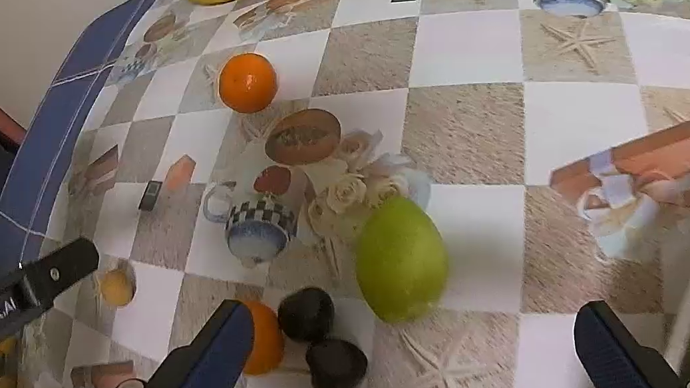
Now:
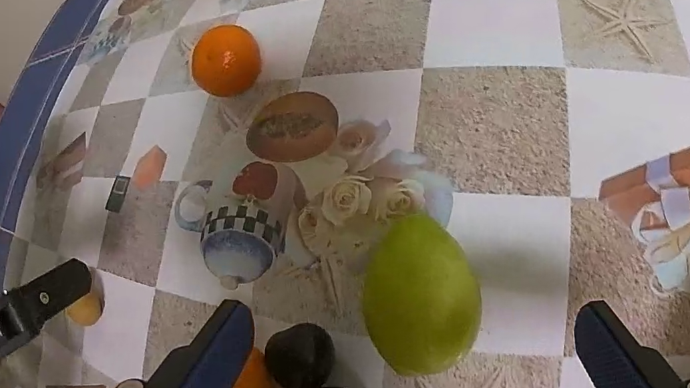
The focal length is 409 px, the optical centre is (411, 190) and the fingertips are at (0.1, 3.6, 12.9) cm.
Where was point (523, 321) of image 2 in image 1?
[487, 284]
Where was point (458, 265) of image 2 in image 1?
[434, 241]
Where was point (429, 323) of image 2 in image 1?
[410, 288]
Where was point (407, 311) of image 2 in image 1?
[393, 279]
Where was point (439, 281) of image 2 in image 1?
[418, 255]
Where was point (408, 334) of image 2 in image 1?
[394, 297]
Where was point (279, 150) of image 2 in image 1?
[293, 155]
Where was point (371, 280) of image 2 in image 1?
[365, 255]
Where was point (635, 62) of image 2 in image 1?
[585, 75]
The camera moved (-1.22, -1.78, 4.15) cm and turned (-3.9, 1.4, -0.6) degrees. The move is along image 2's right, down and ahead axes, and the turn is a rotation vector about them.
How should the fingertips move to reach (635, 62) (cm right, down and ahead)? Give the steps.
In image 1: (585, 75)
Lens distortion: too large to triangulate
Depth ≈ 16.4 cm
Right of the camera ≈ 10.5 cm
Down from the camera ≈ -6.0 cm
From the fingertips = (right, down, depth) - fingertips = (10.5, -6.0, 16.4) - (0.1, 3.6, 12.9) = (10.4, -9.6, 3.5) cm
Between the fingers? no
